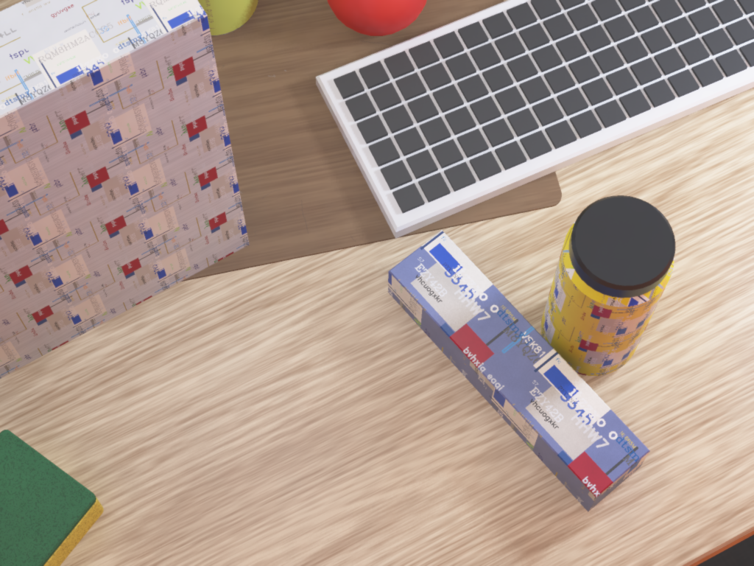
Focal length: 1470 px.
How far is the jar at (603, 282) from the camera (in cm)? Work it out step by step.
True size ≈ 6.1 cm
Opposite edges: (558, 261), (654, 307)
Size in the image = √((654 - 558)² + (307 - 261)²) = 106 px
Distance = focal length × true size / size in the image = 1470 × 6.1 / 106 = 84.6 cm
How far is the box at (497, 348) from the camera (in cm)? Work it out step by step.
True size ≈ 19.4 cm
Opposite edges: (411, 253), (620, 483)
Size in the image = √((620 - 411)² + (483 - 253)²) = 311 px
Distance = focal length × true size / size in the image = 1470 × 19.4 / 311 = 91.7 cm
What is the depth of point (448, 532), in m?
0.909
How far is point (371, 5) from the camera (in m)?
0.993
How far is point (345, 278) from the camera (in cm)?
97.4
